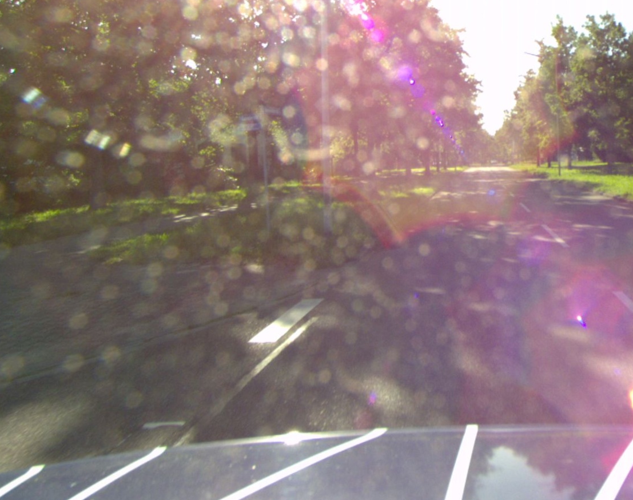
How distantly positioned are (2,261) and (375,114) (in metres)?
12.4

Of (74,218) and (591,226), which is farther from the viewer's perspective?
(74,218)

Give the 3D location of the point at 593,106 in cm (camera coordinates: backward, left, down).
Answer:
(-2782, -1669, -849)

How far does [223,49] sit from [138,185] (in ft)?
44.1

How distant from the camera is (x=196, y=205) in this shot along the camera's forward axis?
21.4m

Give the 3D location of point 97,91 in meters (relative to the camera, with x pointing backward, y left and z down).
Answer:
(-16.57, 5.79, -4.56)

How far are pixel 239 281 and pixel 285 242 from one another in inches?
89.9

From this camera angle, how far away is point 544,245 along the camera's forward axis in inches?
362

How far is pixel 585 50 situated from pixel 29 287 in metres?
31.2

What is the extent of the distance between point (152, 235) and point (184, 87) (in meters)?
19.0

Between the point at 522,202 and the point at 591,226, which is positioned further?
the point at 522,202

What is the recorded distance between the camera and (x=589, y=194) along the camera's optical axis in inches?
774

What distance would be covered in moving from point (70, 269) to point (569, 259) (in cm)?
838

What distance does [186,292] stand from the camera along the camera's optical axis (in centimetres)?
810

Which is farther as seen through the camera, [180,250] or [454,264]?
[180,250]

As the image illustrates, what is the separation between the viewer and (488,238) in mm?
10524

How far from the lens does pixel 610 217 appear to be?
12.4m

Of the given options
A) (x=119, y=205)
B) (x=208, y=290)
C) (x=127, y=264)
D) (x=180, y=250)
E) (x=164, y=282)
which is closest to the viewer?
(x=208, y=290)

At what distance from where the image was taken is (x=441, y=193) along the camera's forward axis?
977 inches

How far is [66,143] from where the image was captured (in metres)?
21.1

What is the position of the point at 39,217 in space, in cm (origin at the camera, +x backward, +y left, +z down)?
(-1964, 812, -125)

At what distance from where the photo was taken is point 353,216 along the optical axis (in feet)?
48.4

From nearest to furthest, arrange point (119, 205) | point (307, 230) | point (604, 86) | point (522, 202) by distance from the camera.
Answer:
point (307, 230)
point (522, 202)
point (119, 205)
point (604, 86)
